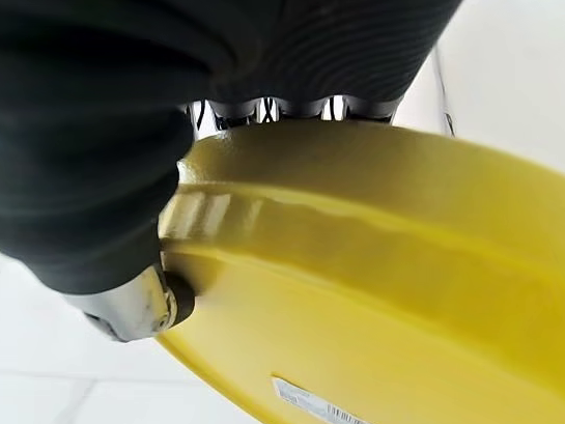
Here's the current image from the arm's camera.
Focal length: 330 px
Question: How far off is point <366, 421> from whoever took this picture?
Answer: around 14.8 cm

Question: For this image, determine the depth of point <489, 415>.
Answer: around 10.5 cm

Question: So how far is point <242, 233> from point <243, 148>?
Answer: around 2.5 cm

Question: How much distance separates the camera from point <178, 318>?
Answer: around 11.5 cm

Question: Work out how far point <243, 148> is from the camera's viewpoint.
Answer: around 8.5 cm

Question: From where the camera is, is point <242, 233> the more distant one compared to point <162, 298>? Yes or no?
Answer: no

Question: Estimate the camera's range to point <219, 90>.
Answer: around 8.7 cm

